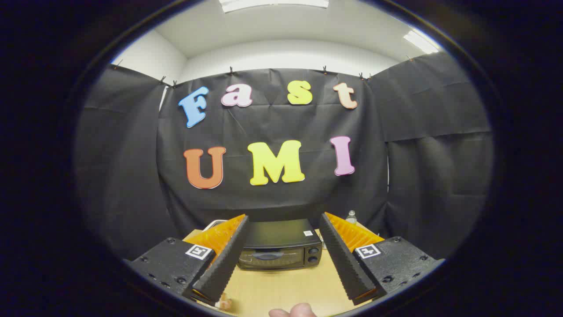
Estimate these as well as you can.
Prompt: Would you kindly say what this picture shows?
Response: A fisheye view from a gripper shows a dark toaster oven on a light wooden table, with colorful letters on a black curtain behind it.

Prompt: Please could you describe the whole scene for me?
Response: Two gripper fingers with orange parts reach in from either side toward a dark toaster oven on a light wooden surface, and fingertips are visible at the bottom edge. Behind it hangs a black cloth with colorful letters spelling "Fast UMI". A pale wall and ceiling with lights can be seen above the cloth.

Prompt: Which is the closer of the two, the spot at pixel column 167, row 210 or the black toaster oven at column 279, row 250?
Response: The black toaster oven at column 279, row 250.

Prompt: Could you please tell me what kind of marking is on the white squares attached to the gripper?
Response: Black, square-shaped fiducial marker patterns

